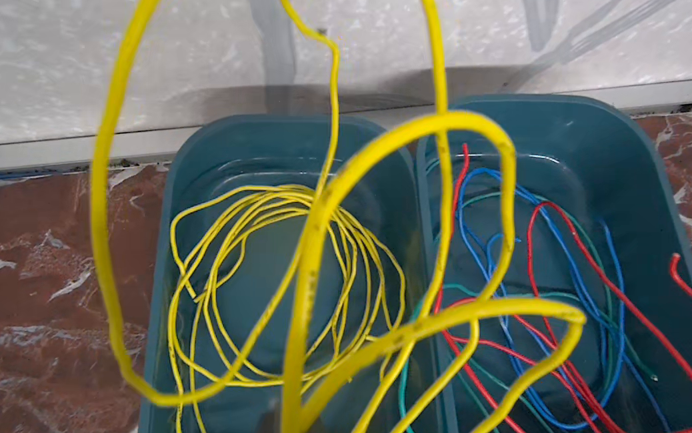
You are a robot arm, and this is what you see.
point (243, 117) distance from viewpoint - 29.1 cm.
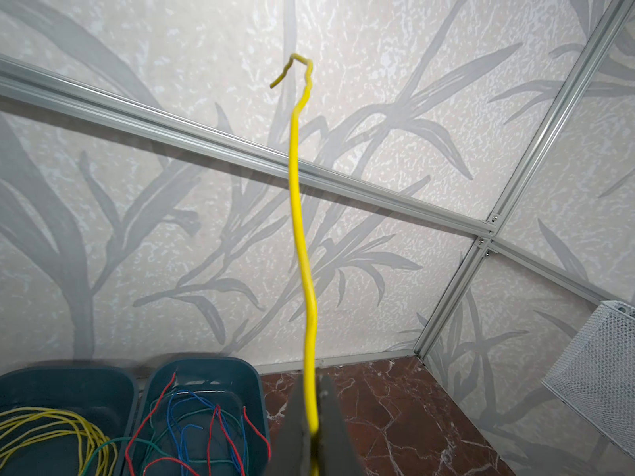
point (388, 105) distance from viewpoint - 44.8 cm.
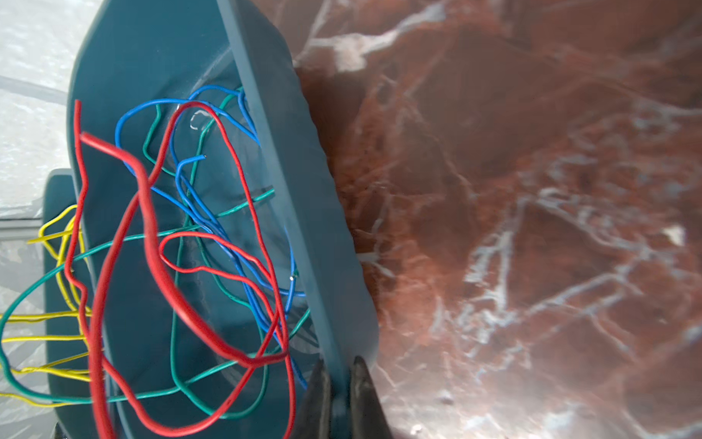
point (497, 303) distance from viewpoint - 12.9 cm.
